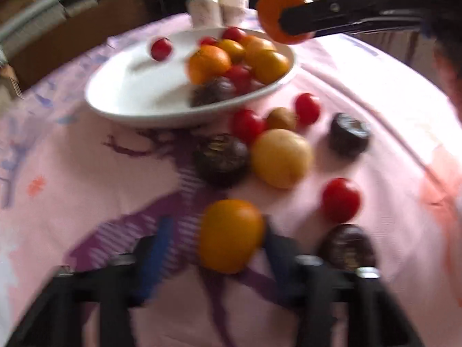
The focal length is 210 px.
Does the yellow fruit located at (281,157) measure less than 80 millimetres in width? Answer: yes
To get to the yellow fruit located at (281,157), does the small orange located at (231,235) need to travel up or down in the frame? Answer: up
